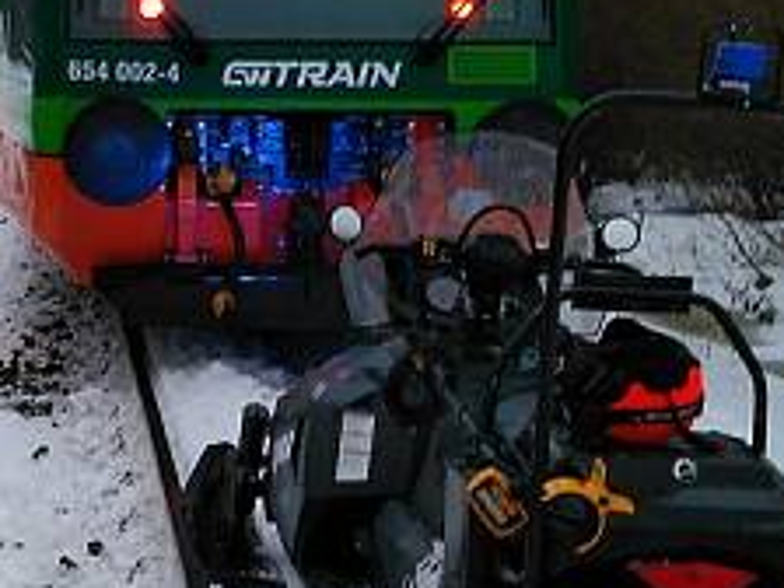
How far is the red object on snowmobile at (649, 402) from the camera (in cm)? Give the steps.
Opposite edges: (608, 409), (704, 409)
Physical size ≈ 21.8 cm
Size in pixels = 704 - 608 = 96 px
Focal length ≈ 1800 px
Distance from the camera = focal length × physical size / size in pixels = 1800 × 21.8 / 96 = 408.8 cm
